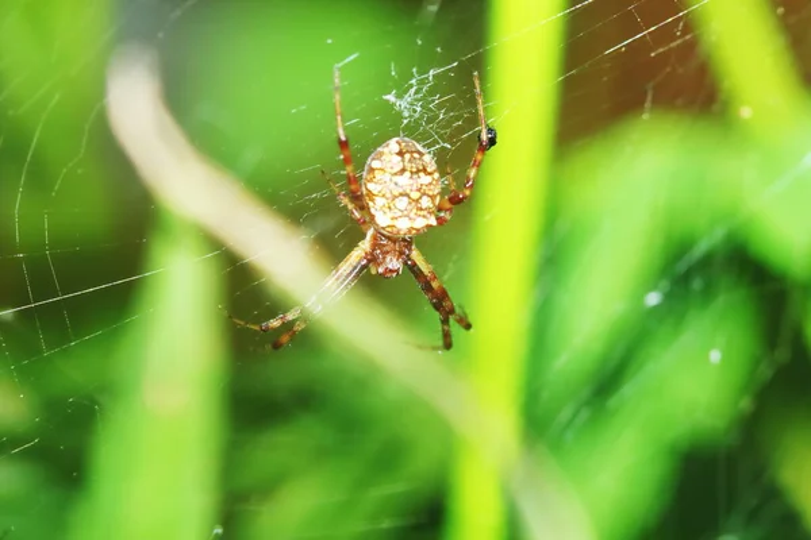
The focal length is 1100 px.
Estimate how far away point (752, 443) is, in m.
0.104
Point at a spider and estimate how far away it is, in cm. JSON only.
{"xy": [391, 220], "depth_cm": 8.6}
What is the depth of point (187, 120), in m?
0.095
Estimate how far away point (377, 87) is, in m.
0.091
